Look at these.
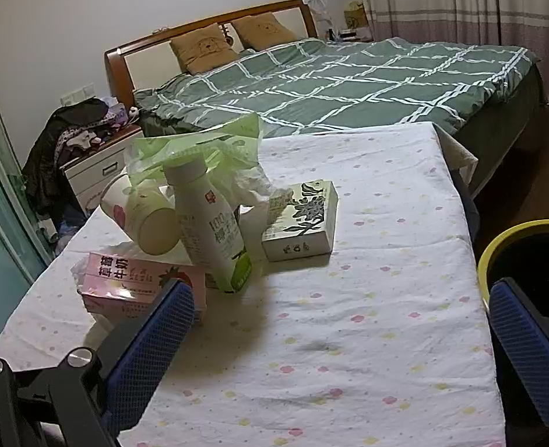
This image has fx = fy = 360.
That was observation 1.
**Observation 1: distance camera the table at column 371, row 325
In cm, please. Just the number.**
30.2

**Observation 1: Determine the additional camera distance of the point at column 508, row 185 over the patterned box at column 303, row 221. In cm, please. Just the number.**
123.9

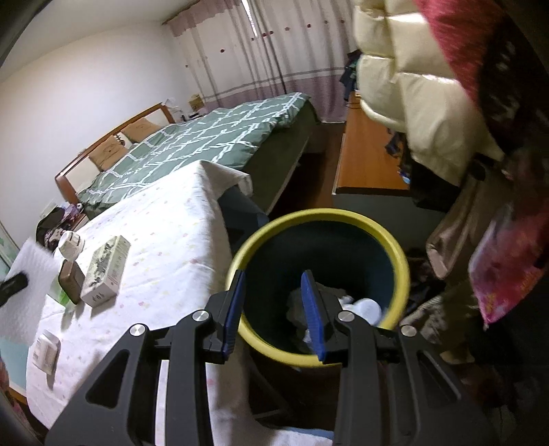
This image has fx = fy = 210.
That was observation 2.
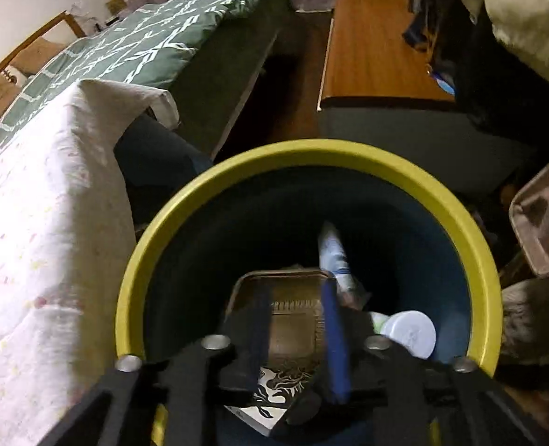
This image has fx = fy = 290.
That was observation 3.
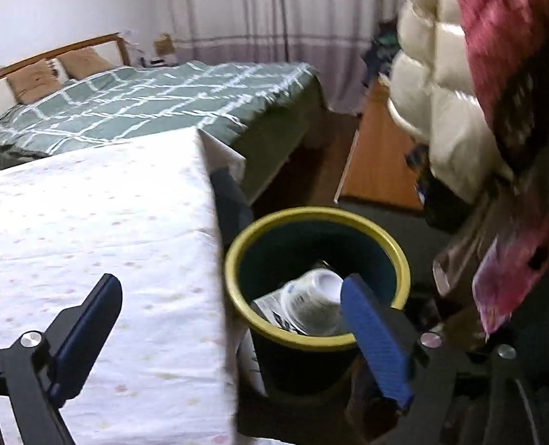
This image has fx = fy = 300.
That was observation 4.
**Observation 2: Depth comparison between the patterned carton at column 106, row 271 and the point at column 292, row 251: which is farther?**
point at column 292, row 251

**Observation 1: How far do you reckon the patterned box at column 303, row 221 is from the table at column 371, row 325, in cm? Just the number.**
14.9

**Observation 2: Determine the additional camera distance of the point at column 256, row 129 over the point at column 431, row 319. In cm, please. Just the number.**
82.3

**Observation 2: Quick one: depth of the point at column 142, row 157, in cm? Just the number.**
181.7

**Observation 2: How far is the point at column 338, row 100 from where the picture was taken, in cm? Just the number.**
234.4

